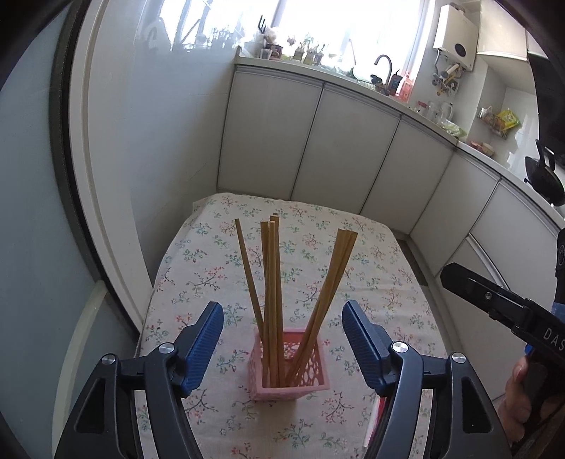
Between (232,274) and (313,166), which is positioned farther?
(313,166)

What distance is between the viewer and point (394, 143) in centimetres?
88.7

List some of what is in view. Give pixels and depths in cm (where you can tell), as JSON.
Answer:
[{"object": "floral tablecloth", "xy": [371, 268], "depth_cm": 51.8}, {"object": "black pan", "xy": [544, 177]}, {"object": "pink perforated square holder", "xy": [290, 367]}]

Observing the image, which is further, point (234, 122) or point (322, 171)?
point (322, 171)

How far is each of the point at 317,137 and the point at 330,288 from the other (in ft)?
2.916

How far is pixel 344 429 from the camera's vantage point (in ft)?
0.746

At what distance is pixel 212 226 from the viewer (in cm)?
48.0

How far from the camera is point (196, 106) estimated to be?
0.531m

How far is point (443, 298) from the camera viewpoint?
0.874 m

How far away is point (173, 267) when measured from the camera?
1.154ft

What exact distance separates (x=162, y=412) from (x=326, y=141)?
3.471ft

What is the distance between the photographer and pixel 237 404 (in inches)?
9.16

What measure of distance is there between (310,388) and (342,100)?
3.356 ft

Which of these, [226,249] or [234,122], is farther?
[234,122]

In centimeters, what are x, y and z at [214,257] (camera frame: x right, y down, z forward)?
(-14.0, 1.9, 42.2)

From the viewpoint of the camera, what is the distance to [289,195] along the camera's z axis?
43.96 inches

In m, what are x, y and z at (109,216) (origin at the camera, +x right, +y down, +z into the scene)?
(-0.175, -0.032, 0.165)

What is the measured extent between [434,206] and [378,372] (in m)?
1.297
